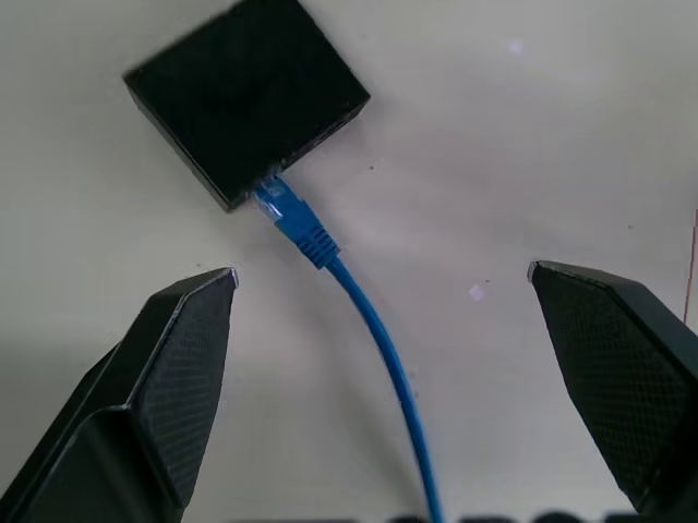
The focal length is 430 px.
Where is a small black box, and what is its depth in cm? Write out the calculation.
Pixel: (255, 87)
Edges: (173, 146), (322, 32)
Span in pixels = sqrt((322 - 173)^2 + (146 - 32)^2) = 188 px
True span ≈ 5.7 cm
Depth = focal length * true span / span in pixels = 430 * 5.7 / 188 = 13.0 cm
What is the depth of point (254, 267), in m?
0.14
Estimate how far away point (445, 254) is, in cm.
15.0
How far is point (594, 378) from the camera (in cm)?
7.8
